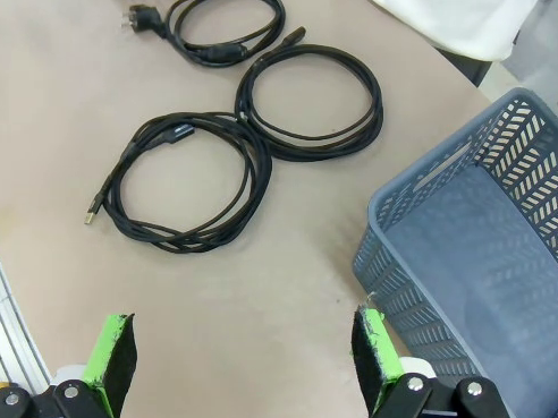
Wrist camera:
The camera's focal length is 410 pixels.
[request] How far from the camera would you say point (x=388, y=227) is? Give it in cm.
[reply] around 39 cm
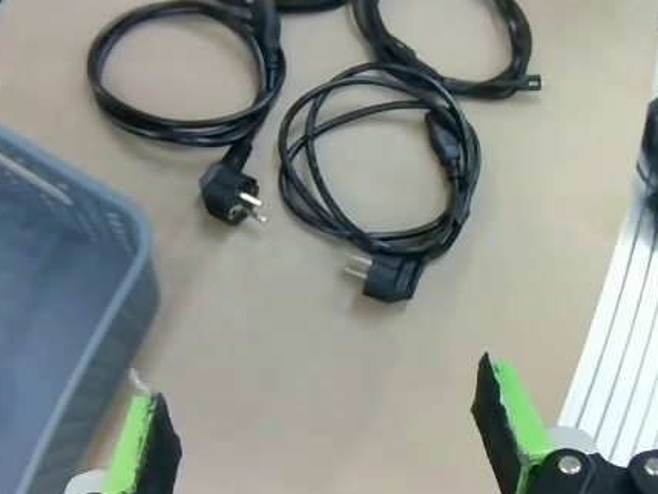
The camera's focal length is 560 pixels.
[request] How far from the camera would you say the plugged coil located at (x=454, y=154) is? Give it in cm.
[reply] around 43 cm
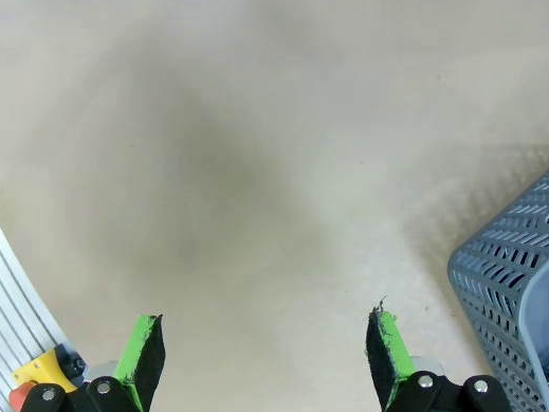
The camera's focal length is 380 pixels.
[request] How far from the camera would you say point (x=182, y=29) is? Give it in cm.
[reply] around 29 cm
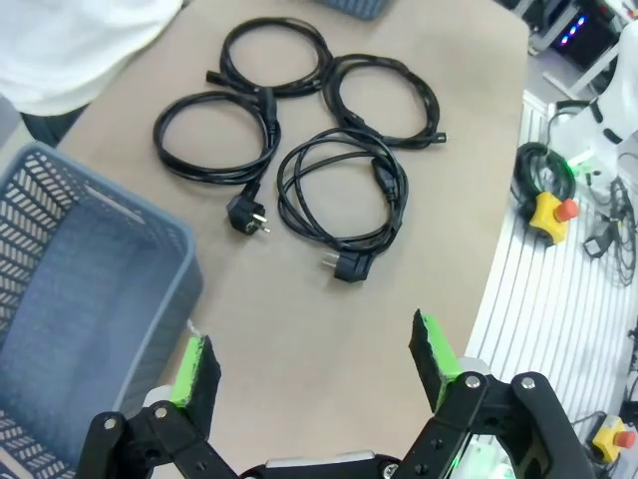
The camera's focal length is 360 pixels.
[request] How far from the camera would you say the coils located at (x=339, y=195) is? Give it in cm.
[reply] around 43 cm
